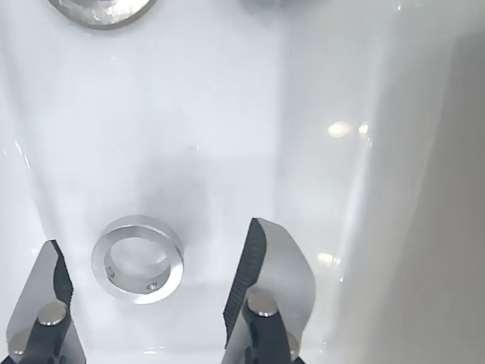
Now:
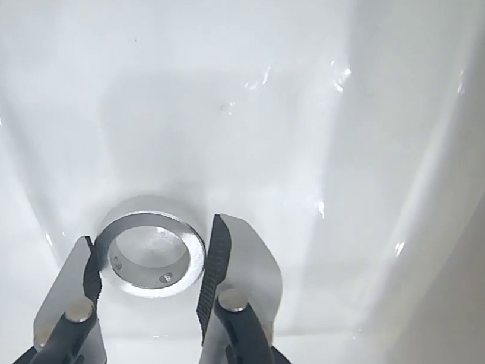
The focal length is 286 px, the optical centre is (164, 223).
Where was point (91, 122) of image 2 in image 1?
[93, 157]
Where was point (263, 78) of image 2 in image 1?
[221, 127]
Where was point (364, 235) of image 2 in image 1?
[315, 253]
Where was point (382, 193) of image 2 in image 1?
[324, 216]
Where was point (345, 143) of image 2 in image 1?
[288, 176]
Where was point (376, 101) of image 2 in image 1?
[307, 144]
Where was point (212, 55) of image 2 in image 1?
[183, 111]
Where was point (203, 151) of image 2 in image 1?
[178, 181]
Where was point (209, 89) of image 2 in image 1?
[181, 134]
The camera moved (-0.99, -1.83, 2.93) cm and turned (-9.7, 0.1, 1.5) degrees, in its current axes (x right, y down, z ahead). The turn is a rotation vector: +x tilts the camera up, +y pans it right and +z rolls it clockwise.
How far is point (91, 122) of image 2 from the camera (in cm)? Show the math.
In image 1: (93, 157)
Lens distortion: small
With the camera's turn undone = (93, 157) rotated by (9.7, -0.1, -1.5) degrees = (86, 105)
Disparity in y = 105 − 122 = -17 px
Pixels from centre = 105 − 223 = -118 px
Depth = (focal length × move down − pixels from centre × move ahead) / disparity = (286 × (-1.83) − (-118) × 2.93) / (-17) = (-523.38 − (-345.74)) / (-17) = -177.64 / (-17) = 10.4 cm
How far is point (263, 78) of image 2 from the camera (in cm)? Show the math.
In image 1: (221, 127)
Lens distortion: too large to triangulate
Depth by eye ≈ 10.1 cm
